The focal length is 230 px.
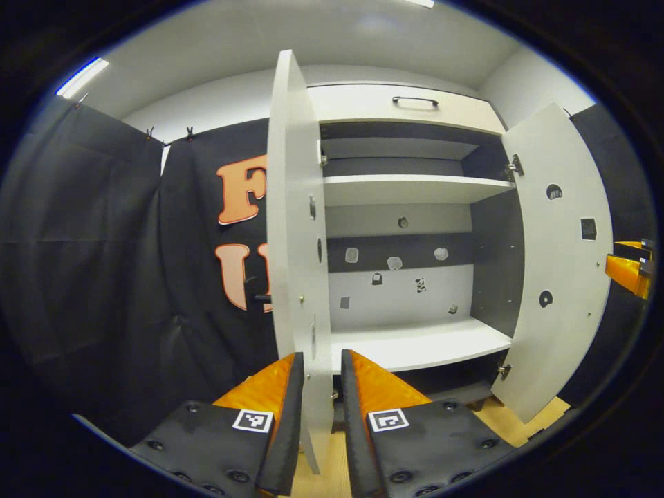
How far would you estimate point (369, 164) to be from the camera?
0.626 metres

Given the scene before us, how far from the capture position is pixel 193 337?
737 mm

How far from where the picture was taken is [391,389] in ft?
0.318

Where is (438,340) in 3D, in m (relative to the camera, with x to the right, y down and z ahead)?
(0.292, 0.279, 0.503)

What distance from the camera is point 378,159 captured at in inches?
24.36

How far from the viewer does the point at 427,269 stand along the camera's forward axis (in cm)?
63.5

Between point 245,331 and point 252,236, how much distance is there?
39.9 centimetres

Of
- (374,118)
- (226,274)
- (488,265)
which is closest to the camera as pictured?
(374,118)

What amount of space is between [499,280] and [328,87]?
723 millimetres

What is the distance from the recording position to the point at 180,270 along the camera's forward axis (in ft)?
2.363

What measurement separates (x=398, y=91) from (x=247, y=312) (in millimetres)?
879

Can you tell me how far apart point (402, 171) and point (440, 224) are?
21.5 cm

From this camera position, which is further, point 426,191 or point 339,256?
point 339,256

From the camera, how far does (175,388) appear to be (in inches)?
25.21

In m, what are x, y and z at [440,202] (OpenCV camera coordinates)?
(0.329, -0.159, 0.595)

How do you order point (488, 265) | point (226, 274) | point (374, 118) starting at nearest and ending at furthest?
point (374, 118)
point (488, 265)
point (226, 274)

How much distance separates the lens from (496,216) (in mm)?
477

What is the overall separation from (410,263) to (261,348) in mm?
629

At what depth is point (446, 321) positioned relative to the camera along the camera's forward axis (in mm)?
614

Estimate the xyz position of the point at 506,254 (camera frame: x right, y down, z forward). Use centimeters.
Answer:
(46.7, 1.5, 45.4)

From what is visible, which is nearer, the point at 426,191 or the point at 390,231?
the point at 426,191

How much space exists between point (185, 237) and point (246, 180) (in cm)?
35.3
